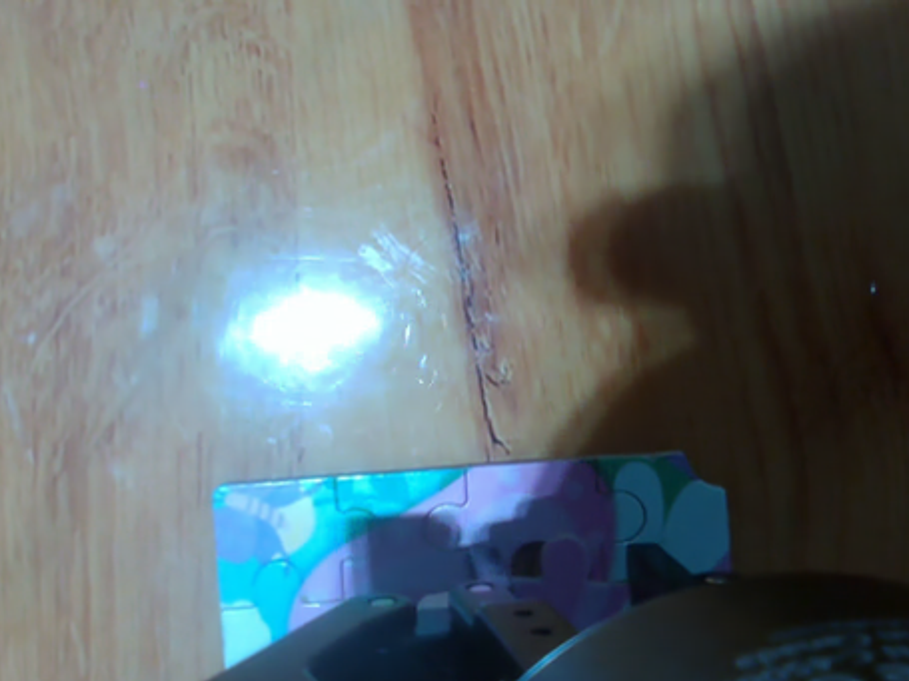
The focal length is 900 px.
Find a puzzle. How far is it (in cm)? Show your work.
Location: (530, 526)
Edges: (218, 576), (728, 537)
Apparent size = sqrt((728 - 218)^2 + (576 - 537)^2) = 511 px
Real size: about 12.1 cm
Distance = focal length * real size / apparent size = 900 * 12.1 / 511 = 21.3 cm
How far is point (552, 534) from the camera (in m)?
0.214
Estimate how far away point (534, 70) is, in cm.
21.0
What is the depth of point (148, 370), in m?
0.217
